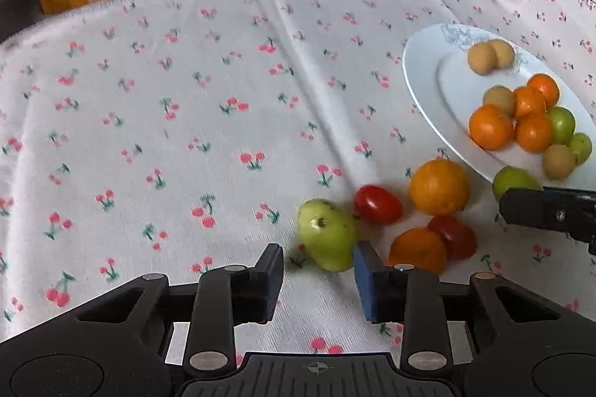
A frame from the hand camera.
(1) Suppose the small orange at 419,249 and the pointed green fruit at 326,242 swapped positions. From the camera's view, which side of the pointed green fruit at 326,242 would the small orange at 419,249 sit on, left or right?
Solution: Left
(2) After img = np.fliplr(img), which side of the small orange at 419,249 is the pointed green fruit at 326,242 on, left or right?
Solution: Right
